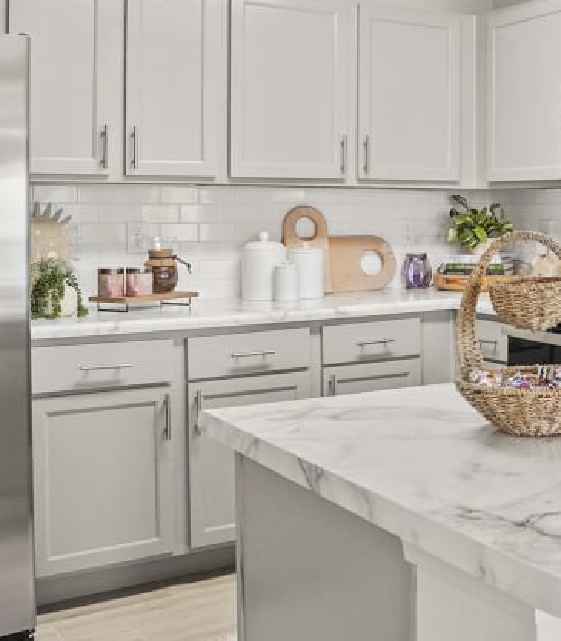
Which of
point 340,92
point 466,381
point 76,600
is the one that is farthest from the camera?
point 340,92

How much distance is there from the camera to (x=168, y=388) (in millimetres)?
3424

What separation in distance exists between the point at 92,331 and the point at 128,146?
30.0 inches

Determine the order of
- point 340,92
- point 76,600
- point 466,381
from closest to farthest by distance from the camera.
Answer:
point 466,381 → point 76,600 → point 340,92

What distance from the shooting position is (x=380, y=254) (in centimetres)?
452

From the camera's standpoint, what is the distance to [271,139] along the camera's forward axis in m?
3.88

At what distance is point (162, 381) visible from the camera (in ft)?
11.2

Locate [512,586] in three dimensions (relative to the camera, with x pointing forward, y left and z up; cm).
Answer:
(99, -24, -27)

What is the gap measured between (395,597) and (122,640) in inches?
77.1

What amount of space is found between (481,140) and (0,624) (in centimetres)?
283

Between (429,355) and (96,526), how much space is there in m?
1.48

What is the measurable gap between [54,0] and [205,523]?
1922 mm

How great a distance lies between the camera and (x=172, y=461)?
3.46 m

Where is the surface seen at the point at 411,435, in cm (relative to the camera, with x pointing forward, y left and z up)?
(156, -21, -18)

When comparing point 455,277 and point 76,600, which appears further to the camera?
point 455,277

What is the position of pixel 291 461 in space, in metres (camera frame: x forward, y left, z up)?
(1.44, -0.02, -0.21)

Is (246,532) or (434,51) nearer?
(246,532)

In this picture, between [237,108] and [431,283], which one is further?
[431,283]

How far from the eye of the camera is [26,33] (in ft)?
11.2

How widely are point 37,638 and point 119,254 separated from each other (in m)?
1.51

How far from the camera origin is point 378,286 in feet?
14.8

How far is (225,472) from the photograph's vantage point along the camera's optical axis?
3544 mm

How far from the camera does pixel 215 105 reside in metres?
3.75
